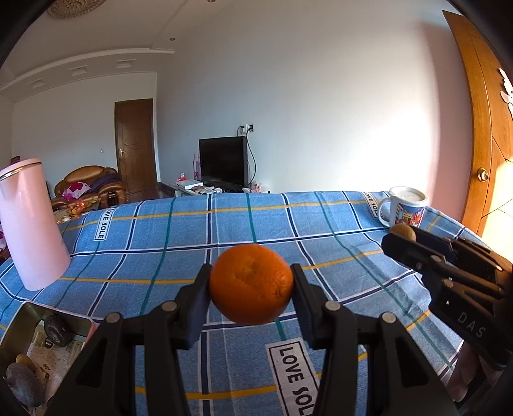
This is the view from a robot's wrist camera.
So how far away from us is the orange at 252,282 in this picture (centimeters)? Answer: 8.9 cm
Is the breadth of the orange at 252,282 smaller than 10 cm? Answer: yes
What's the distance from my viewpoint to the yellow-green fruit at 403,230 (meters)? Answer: 0.118 m
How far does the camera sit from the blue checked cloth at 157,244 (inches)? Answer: 12.4 in
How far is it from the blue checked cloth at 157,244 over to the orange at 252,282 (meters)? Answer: 0.279 m
